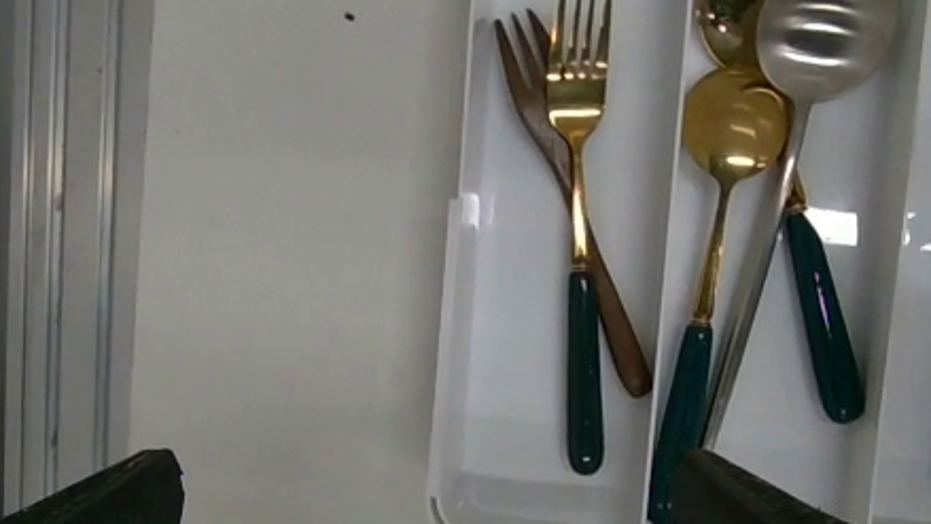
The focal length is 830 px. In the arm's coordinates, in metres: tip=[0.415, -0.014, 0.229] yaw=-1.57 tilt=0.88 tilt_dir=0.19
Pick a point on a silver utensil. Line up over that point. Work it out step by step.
Silver utensil: pixel (830, 15)
Going straight down, the gripper lands at: (543, 400)
Gap right in the picture ≈ 0.106 m
Gap up in the picture ≈ 0.140 m
Picture right, in the arm's axes = (cos(yaw), sin(yaw)) = (cos(-1.57), sin(-1.57)) = (0.001, -1.000)
Picture up, in the arm's axes = (-sin(yaw), cos(yaw)) = (1.000, 0.001)
Move = gap right × picture right + gap up × picture up = 0.106 × (0.001, -1.000) + 0.140 × (1.000, 0.001) = (0.140, -0.106) m
Target = tip + move = (0.415, -0.014) + (0.140, -0.106) = (0.555, -0.120) m
Length of the move = √(0.140² + (-0.106)²) = 0.176 m
Lined up already (within 0.02 m)? 0.176 ≥ 0.02, so no
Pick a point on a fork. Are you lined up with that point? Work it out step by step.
Fork: pixel (575, 79)
Going straight down, the gripper lands at: (543, 400)
Gap right in the picture ≈ 0.014 m
Gap up in the picture ≈ 0.129 m
Picture right, in the arm's axes = (cos(yaw), sin(yaw)) = (cos(-1.57), sin(-1.57)) = (0.001, -1.000)
Picture up, in the arm's axes = (-sin(yaw), cos(yaw)) = (1.000, 0.001)
Move = gap right × picture right + gap up × picture up = 0.014 × (0.001, -1.000) + 0.129 × (1.000, 0.001) = (0.129, -0.014) m
Target = tip + move = (0.415, -0.014) + (0.129, -0.014) = (0.544, -0.028) m
Length of the move = √(0.129² + (-0.014)²) = 0.130 m
Lined up (within 0.02 m)? 0.130 ≥ 0.02, so no
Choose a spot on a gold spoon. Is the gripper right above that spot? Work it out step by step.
Gold spoon: pixel (734, 130)
Going straight down, the gripper lands at: (543, 400)
Gap right in the picture ≈ 0.075 m
Gap up in the picture ≈ 0.105 m
Picture right, in the arm's axes = (cos(yaw), sin(yaw)) = (cos(-1.57), sin(-1.57)) = (0.001, -1.000)
Picture up, in the arm's axes = (-sin(yaw), cos(yaw)) = (1.000, 0.001)
Move = gap right × picture right + gap up × picture up = 0.075 × (0.001, -1.000) + 0.105 × (1.000, 0.001) = (0.105, -0.075) m
Target = tip + move = (0.415, -0.014) + (0.105, -0.075) = (0.520, -0.089) m
Length of the move = √(0.105² + (-0.075)²) = 0.129 m
Lined up (within 0.02 m)? 0.129 ≥ 0.02, so no
